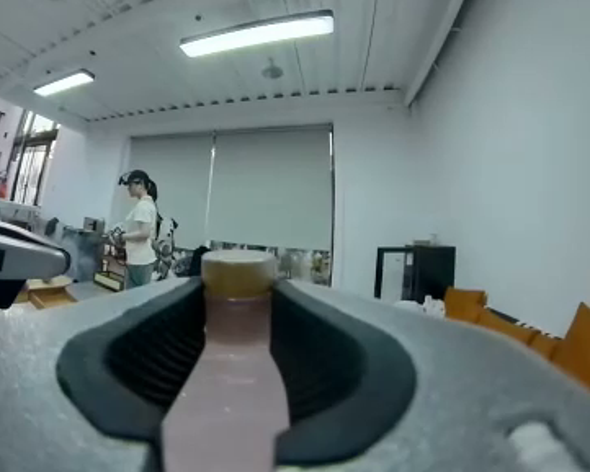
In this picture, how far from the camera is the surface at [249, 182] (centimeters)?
367.3 centimeters.

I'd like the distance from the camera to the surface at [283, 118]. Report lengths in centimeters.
336.9 centimeters.

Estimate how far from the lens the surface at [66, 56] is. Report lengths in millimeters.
1448 millimeters.

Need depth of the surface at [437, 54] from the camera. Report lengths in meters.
2.127 meters.

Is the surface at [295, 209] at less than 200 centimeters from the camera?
No.

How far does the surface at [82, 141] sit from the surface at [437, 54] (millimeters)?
6333 millimeters.

